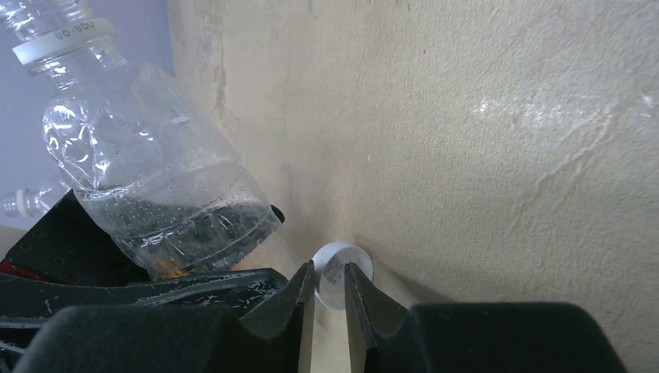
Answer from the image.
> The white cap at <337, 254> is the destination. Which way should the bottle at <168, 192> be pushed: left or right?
right
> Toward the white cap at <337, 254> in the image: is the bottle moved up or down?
down
